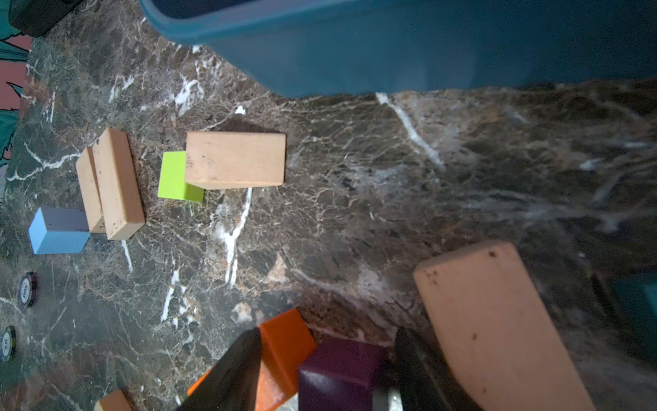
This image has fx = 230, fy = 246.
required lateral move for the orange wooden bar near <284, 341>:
Left.
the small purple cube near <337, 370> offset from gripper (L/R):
0.4 centimeters to the right.
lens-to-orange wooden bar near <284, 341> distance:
10.1 centimeters.
